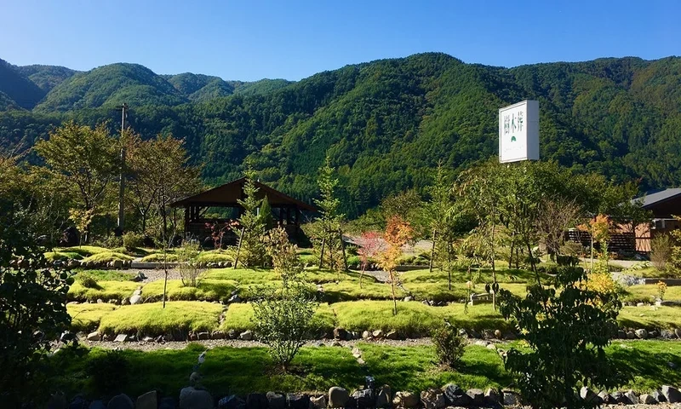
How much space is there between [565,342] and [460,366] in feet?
10.7

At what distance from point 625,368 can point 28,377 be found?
27.1ft

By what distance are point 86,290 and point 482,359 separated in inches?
414

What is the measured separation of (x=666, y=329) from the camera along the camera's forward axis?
988 centimetres

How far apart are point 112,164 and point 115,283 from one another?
54.1ft

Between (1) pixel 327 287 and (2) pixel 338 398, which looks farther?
(1) pixel 327 287

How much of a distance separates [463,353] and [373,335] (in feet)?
7.34

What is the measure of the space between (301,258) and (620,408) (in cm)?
1440

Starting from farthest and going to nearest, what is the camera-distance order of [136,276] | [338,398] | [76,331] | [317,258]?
[317,258]
[136,276]
[76,331]
[338,398]

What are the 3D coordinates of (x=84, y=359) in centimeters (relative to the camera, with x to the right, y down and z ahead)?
(-417, 252, 729)

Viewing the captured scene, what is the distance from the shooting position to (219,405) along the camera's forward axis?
6238mm

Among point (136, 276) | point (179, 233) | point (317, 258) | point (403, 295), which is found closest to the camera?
point (403, 295)

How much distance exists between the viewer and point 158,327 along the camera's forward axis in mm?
9188

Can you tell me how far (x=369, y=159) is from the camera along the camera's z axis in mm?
74938

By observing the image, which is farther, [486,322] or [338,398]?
[486,322]

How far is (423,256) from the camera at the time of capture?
69.8 ft

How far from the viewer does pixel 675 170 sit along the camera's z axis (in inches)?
2945

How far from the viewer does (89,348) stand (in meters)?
8.00

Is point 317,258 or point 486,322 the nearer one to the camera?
point 486,322

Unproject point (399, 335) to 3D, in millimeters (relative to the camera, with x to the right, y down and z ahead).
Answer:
(1218, 2690, 9203)

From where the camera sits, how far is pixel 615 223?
87.4ft

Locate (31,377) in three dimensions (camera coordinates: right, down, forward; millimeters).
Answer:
(-2802, 1573, 4059)

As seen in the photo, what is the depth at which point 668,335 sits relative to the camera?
9742 mm
